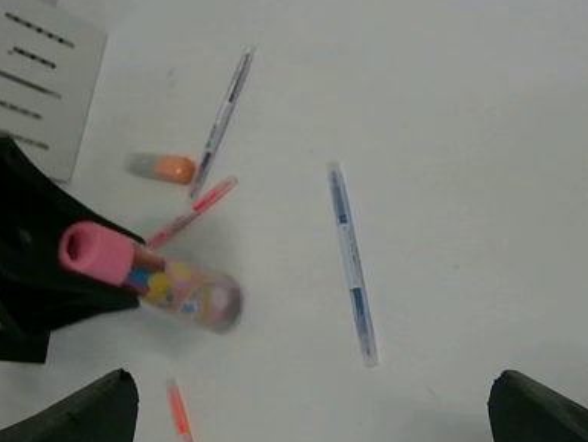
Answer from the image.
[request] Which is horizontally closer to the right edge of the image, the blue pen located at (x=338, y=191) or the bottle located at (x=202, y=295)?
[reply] The blue pen.
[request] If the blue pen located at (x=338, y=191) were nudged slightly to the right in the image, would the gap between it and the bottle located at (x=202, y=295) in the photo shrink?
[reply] No.
